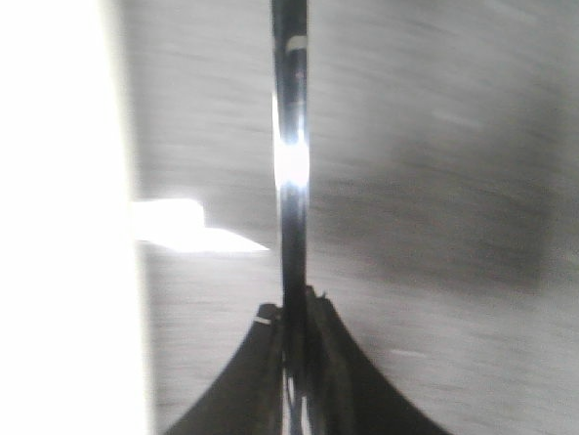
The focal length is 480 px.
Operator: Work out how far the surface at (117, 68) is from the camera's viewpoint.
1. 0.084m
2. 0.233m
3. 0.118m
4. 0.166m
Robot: 4. 0.166m
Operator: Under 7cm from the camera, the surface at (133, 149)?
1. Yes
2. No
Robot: 2. No
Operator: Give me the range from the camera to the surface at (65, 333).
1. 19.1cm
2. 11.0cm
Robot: 1. 19.1cm
